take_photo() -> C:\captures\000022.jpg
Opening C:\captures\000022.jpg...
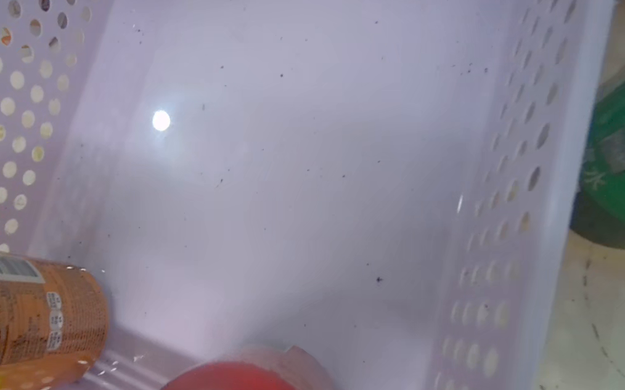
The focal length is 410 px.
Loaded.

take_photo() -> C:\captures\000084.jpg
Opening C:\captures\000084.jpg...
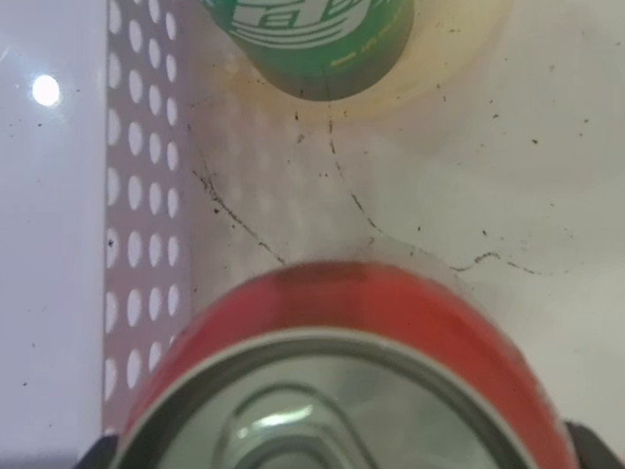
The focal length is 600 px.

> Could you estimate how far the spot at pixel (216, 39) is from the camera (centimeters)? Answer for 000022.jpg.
25.8 cm
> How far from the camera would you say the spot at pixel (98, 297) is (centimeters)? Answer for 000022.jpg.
20.7 cm
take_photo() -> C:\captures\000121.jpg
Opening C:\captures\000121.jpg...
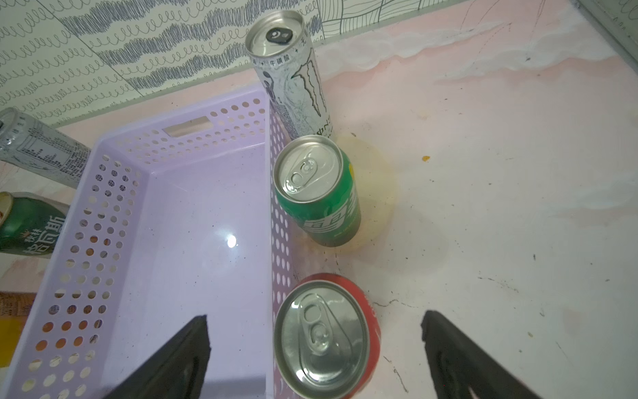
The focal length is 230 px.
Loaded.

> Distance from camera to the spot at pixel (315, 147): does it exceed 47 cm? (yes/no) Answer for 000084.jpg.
No
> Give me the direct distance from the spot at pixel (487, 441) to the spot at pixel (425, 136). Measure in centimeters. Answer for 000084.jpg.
15.4 cm
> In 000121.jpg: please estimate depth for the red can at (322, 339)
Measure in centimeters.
12.7 cm
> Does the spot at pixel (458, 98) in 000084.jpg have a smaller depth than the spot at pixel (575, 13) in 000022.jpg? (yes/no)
No
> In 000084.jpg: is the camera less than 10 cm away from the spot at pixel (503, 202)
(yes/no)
No
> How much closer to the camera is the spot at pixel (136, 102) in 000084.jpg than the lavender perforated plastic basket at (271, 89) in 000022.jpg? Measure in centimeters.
8.2 cm
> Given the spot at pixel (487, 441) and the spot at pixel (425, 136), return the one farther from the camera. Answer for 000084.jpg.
The spot at pixel (425, 136)
